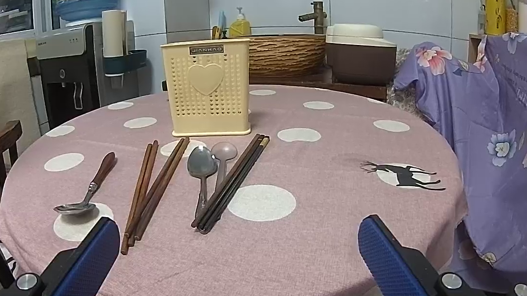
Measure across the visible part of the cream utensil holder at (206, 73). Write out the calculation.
Physical size ~ 12.9 cm
Opposite edges: (168, 90), (248, 86)
Size in pixels = sqrt((248 - 168)**2 + (90 - 86)**2) = 80 px
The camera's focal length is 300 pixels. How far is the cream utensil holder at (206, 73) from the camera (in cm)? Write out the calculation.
Distance from the camera = focal length * physical size / size in pixels = 300 * 12.9 / 80 = 48.4 cm
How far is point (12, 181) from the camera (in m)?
0.344
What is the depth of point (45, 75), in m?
0.993
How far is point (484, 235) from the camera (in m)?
0.562
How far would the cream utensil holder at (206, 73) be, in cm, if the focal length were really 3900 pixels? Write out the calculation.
Distance from the camera = focal length * physical size / size in pixels = 3900 * 12.9 / 80 = 628.9 cm
